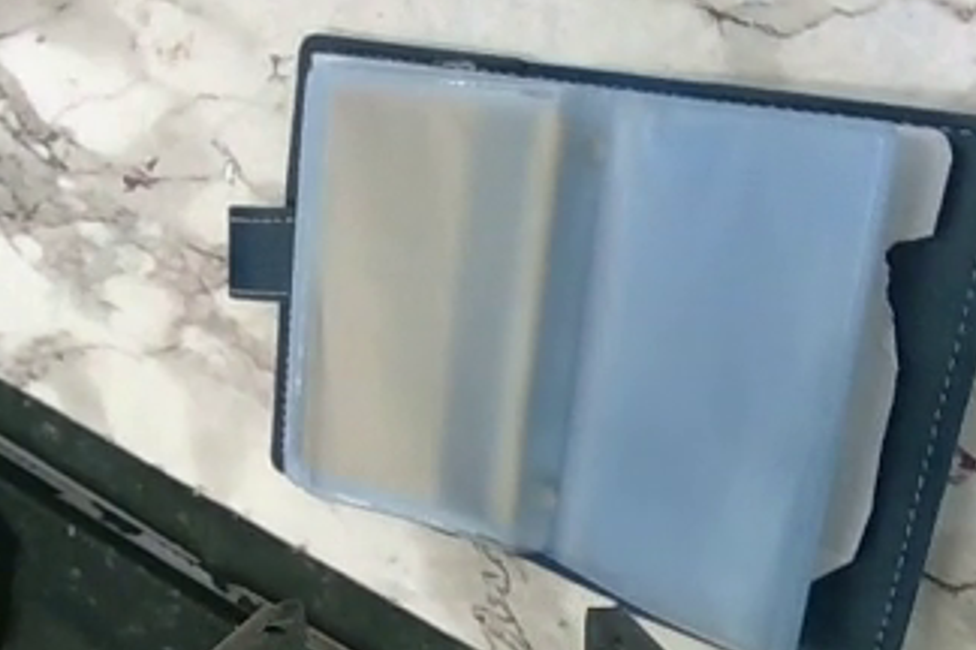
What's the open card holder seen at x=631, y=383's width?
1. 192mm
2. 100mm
2
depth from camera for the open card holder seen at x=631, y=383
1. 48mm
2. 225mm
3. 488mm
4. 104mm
2
